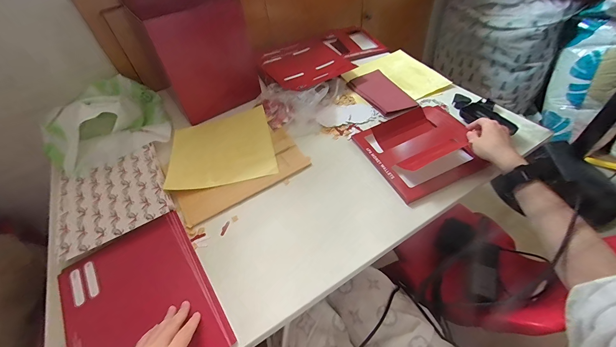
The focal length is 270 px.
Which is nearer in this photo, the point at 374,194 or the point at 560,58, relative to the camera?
the point at 374,194

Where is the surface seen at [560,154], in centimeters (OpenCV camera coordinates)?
(98.7, -7.6, 105.9)

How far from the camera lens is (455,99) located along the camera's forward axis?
64.0cm

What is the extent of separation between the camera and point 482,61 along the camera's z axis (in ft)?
4.042

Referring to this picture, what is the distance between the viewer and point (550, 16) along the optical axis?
973mm

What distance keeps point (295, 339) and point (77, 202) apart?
46.4 centimetres

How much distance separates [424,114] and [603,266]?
0.359 m

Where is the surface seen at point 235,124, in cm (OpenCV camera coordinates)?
(-17.4, -11.9, 65.2)

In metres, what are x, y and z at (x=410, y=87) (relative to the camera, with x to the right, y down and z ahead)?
(0.274, -0.229, 0.722)

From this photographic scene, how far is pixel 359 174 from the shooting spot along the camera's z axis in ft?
1.770

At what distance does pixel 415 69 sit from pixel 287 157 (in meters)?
0.441

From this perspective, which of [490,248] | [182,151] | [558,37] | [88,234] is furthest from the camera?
[558,37]

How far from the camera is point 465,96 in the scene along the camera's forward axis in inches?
25.19

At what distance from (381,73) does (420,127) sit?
0.247 metres

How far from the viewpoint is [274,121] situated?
63.4cm

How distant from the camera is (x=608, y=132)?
3.561 ft

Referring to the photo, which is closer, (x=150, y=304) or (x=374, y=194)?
(x=150, y=304)

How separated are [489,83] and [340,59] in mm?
872

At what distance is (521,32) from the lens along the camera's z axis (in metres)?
1.062

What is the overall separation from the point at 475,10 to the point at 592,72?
493 mm

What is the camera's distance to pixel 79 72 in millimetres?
655

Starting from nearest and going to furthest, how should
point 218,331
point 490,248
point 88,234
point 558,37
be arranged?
point 218,331 → point 88,234 → point 490,248 → point 558,37

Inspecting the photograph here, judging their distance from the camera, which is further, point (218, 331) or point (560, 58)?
point (560, 58)
